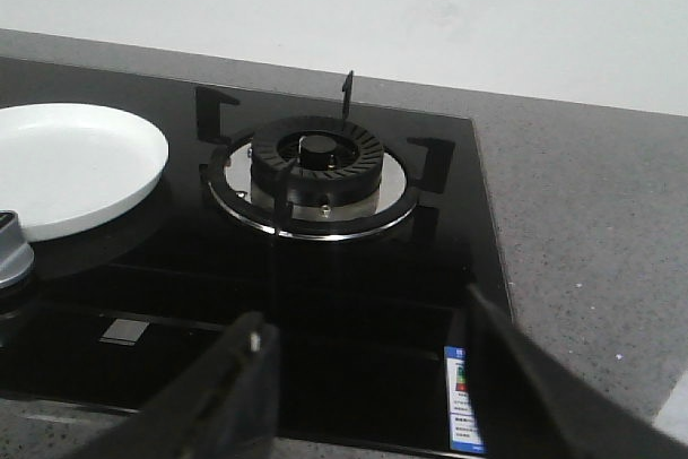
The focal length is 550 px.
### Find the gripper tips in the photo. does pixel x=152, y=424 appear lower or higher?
lower

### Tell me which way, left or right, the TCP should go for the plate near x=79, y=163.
left

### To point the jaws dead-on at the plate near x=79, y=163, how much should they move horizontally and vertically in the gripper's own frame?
left 226 mm, down 60 mm

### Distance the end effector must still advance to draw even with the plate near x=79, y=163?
325 mm

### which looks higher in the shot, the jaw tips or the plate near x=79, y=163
the plate near x=79, y=163

